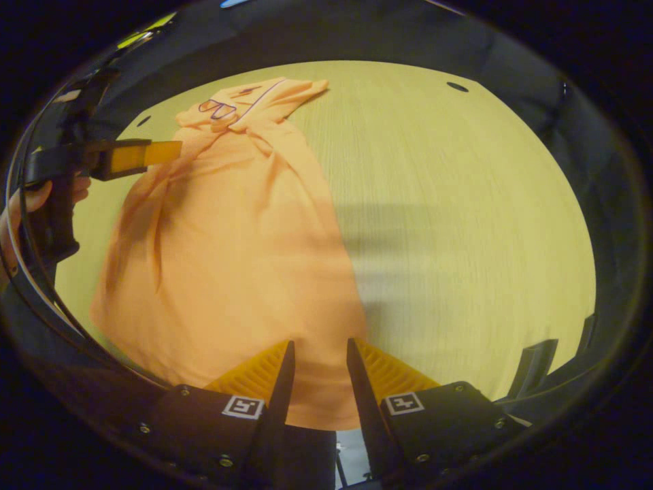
the spot at pixel (175, 373) depth (from camera): 134 millimetres
closer to camera (the spot at pixel (305, 160) vs the spot at pixel (216, 309)): the spot at pixel (216, 309)
less depth (the spot at pixel (317, 311) vs the spot at pixel (265, 399)): the spot at pixel (265, 399)
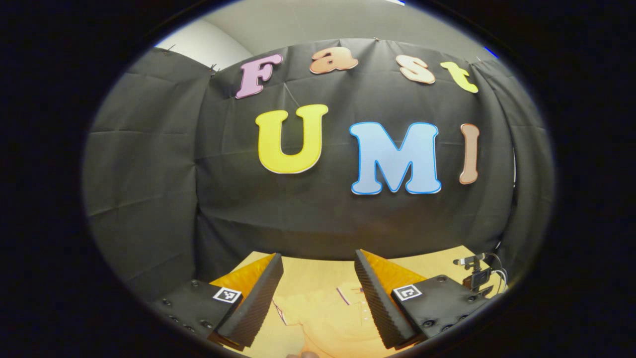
the spot at pixel (331, 173) depth (from camera): 693 millimetres
closer to camera (the spot at pixel (427, 97) vs the spot at pixel (223, 153)): the spot at pixel (427, 97)
less depth (the spot at pixel (391, 273) vs the spot at pixel (360, 193)): the spot at pixel (391, 273)
